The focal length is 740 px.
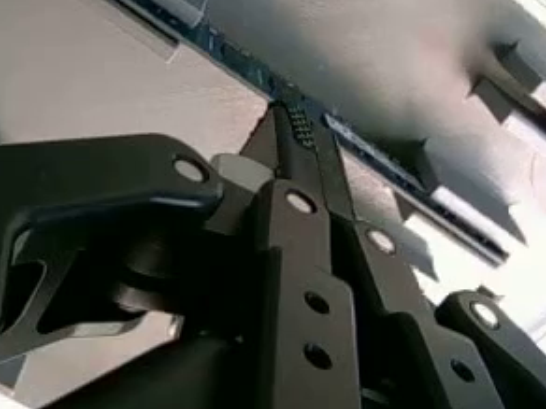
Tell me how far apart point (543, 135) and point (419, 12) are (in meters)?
0.045

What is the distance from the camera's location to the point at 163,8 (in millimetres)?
170

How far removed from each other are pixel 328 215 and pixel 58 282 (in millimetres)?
46

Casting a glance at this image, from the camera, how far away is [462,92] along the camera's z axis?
20.7cm

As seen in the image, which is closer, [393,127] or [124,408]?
[124,408]

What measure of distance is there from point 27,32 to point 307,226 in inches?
4.57

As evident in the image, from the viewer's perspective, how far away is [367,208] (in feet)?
0.727

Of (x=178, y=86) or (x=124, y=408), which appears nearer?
(x=124, y=408)

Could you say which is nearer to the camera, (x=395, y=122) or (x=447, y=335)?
(x=447, y=335)

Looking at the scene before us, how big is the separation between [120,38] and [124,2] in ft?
0.090

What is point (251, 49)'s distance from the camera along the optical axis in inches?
7.84

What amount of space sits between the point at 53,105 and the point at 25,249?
121mm

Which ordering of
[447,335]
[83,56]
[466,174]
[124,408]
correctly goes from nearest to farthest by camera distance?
[124,408]
[447,335]
[83,56]
[466,174]

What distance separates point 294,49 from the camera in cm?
19.9

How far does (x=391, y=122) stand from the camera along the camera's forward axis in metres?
0.211

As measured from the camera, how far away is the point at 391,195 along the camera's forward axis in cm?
22.1

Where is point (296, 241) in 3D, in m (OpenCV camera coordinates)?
(0.003, 0.006, 0.112)

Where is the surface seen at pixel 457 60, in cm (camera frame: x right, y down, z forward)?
(5.0, -3.9, 20.2)

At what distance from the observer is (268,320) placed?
89mm

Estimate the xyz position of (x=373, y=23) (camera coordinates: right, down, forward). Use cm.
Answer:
(2.6, -4.8, 19.7)

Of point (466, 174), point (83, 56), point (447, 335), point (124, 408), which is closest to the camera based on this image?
point (124, 408)

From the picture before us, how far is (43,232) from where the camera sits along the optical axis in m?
0.094
